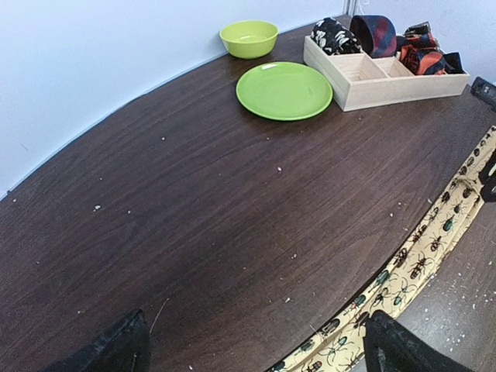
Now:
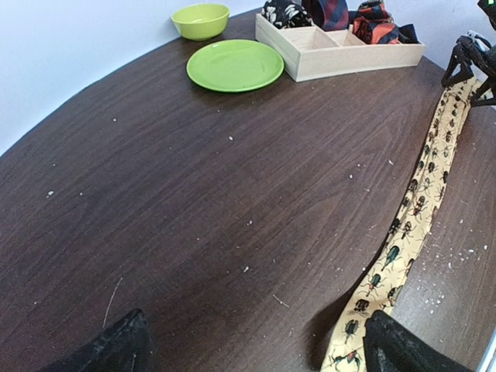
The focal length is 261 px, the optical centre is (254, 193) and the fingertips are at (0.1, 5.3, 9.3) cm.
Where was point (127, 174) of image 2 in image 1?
[176, 197]
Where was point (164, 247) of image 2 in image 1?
[211, 273]
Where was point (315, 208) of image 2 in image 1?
[356, 245]
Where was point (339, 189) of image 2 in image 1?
[379, 227]
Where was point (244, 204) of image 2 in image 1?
[290, 237]
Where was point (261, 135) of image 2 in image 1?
[309, 167]
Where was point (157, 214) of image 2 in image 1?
[206, 240]
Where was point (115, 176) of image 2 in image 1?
[164, 197]
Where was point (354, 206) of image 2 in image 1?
[392, 245]
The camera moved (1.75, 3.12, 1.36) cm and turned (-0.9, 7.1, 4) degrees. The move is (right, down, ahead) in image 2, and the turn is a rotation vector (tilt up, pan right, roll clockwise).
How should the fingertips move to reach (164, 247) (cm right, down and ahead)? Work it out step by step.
In image 1: (211, 273)
Lens distortion: small
Corrected for the turn = (211, 273) rotated by (0.9, -7.1, -4) degrees = (183, 275)
Parallax in y = 275 - 247 = 28 px
Pixels from centre = 275 - 193 = 82 px
Depth = (focal length · move down - pixels from centre · move ahead) / parallax = (261 · 3.12 - 82 · 1.36) / 28 = (814.32 - 111.52) / 28 = 702.8 / 28 = 25.1 cm
Right of the camera ≈ -9.1 cm
Down from the camera ≈ 5.4 cm
From the fingertips = (right, down, depth) - fingertips = (-9.1, 5.4, 25.1) - (0.1, 5.3, 9.3) = (-9.2, 0.1, 15.8) cm
If I closed now, would that point be between the fingertips? no
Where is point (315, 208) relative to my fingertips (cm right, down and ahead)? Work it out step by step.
In image 1: (356, 245)
Lens distortion: too large to triangulate
Estimated depth ≈ 27.2 cm
Right of the camera ≈ 6.5 cm
Down from the camera ≈ 1.5 cm
From the fingertips = (right, down, depth) - fingertips = (6.5, 1.5, 27.2) - (0.1, 5.3, 9.3) = (6.4, -3.8, 17.9) cm
If I closed now, would that point be between the fingertips? no
